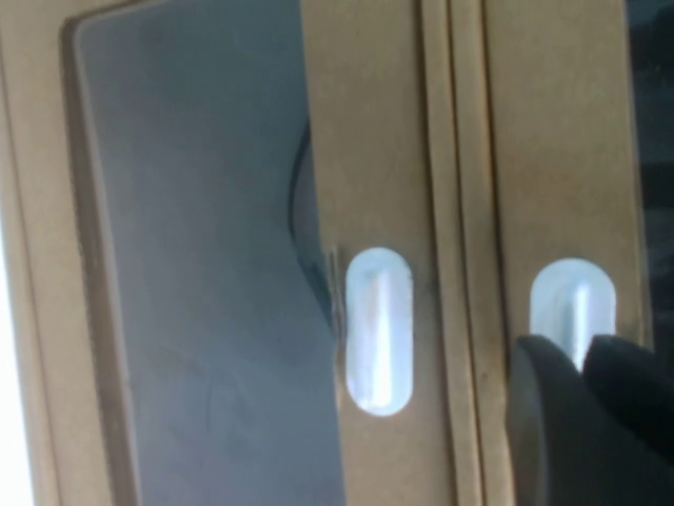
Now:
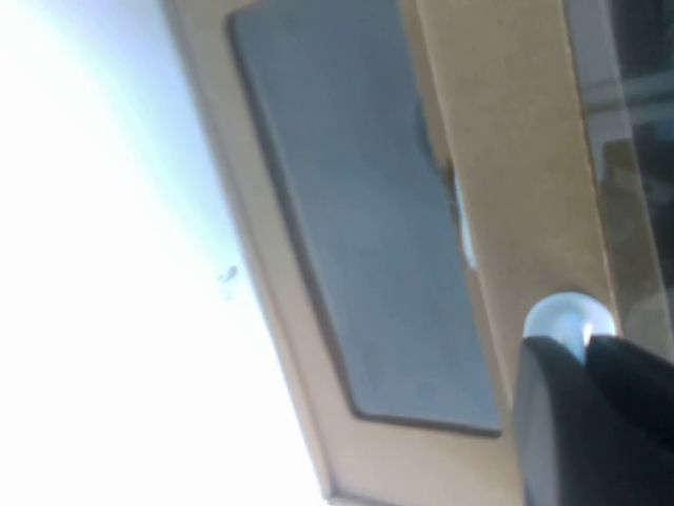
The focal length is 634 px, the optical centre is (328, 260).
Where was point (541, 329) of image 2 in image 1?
moved
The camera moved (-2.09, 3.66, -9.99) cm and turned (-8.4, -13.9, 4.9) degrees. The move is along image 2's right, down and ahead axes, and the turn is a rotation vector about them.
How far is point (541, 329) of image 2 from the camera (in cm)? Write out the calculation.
Same point in image 1: it moved, so can't triangulate
Depth by eye ~ 12.1 cm
